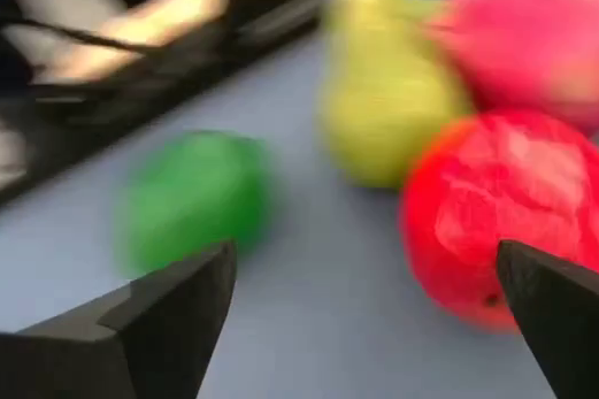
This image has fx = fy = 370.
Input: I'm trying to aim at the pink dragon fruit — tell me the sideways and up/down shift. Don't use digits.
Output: Right by ninety-five millimetres, up by sixty-three millimetres
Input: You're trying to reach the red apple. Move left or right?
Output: Right
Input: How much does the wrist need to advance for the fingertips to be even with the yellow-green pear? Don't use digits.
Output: Eighty-three millimetres
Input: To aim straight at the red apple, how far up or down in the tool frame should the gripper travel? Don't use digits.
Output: Up by seven millimetres
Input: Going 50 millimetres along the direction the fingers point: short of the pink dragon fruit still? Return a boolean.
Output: True
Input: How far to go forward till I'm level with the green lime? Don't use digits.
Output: Sixty-five millimetres
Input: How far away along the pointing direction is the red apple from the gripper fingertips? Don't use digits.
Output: Twenty millimetres
